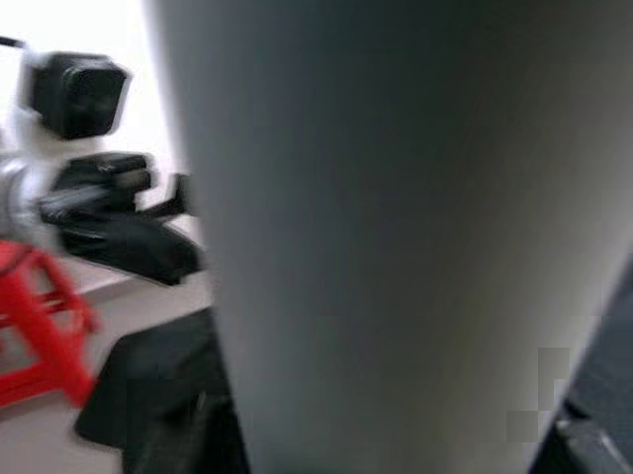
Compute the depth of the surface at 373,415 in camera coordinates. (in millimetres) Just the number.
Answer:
58
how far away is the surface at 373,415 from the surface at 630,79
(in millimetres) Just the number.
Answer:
50
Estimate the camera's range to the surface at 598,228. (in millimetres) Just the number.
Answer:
45
